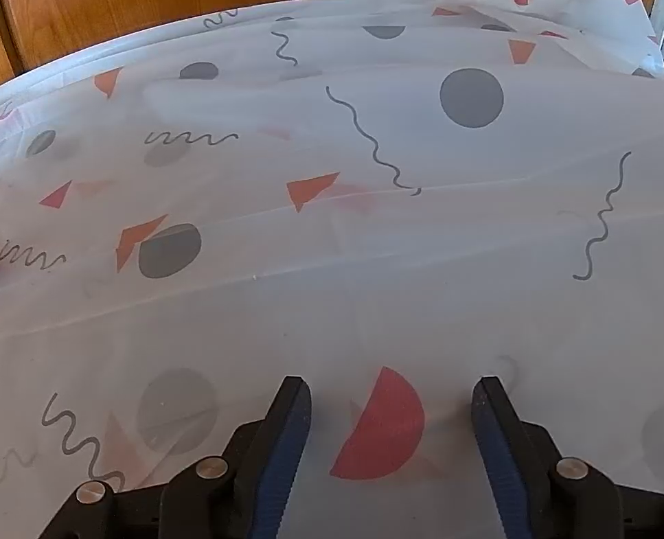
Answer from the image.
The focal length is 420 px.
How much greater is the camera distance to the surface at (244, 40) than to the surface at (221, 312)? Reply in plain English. That's about 113 millimetres.
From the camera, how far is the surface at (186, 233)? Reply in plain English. Around 180 millimetres.
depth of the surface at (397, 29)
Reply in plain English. Around 258 millimetres.
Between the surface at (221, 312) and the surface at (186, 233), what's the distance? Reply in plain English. Straight line: 50 millimetres.
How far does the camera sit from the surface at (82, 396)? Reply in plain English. 131 millimetres.
